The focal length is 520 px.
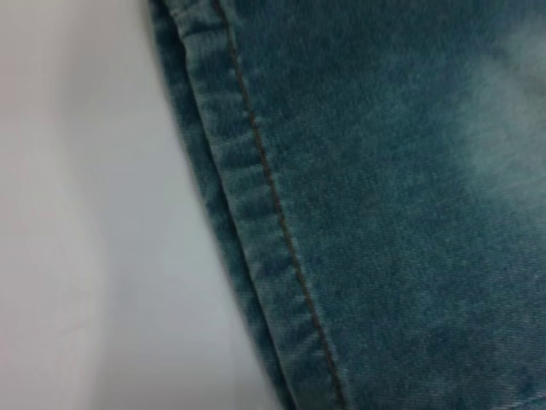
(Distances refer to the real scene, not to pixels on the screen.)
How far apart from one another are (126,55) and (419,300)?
0.140m

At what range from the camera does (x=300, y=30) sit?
20.0cm

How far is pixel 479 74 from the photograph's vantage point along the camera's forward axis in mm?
209

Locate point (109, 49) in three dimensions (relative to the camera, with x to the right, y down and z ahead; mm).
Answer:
(-57, -57, 190)

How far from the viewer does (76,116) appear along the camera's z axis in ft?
0.615

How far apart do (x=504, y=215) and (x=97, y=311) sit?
15.8 cm

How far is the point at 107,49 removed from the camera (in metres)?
0.189

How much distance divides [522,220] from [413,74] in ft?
0.234

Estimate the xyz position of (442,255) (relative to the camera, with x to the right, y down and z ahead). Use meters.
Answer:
(0.066, 0.018, 0.198)

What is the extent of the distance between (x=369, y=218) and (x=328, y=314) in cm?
4.0

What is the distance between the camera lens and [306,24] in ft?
0.657

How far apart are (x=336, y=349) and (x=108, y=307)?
8.4 cm

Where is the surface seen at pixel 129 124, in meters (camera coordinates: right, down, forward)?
(-0.050, -0.030, 0.190)

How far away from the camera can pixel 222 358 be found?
192 millimetres

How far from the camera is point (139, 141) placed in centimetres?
19.0

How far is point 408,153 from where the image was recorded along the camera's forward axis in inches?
7.97

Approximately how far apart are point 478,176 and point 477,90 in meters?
0.035

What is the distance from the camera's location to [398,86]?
8.00 inches
